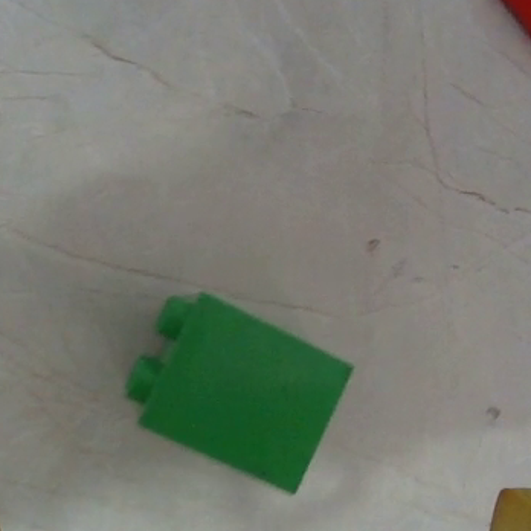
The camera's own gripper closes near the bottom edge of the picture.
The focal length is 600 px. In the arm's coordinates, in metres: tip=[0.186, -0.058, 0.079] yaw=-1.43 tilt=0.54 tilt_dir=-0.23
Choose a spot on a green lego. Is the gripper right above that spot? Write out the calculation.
Green lego: pixel (241, 392)
Spot straight below the gripper: (207, 468)
Error right in the image: about 0.007 m
Error up in the image: about 0.016 m
Image right, in the arm's axes = (cos(yaw), sin(yaw)) = (cos(-1.43), sin(-1.43)) = (0.140, -0.990)
Image up, in the arm's axes = (-sin(yaw), cos(yaw)) = (0.990, 0.140)
Move = error right * image right + error up * image up = 0.007 * (0.140, -0.990) + 0.016 * (0.990, 0.140) = (0.017, -0.005) m
Target = tip + move = (0.186, -0.058) + (0.017, -0.005) = (0.203, -0.063) m
Length of the move = sqrt(0.017^2 + (-0.005)^2) = 0.018 m
Lined up (within 0.02 m)? 0.018 < 0.02, so yes
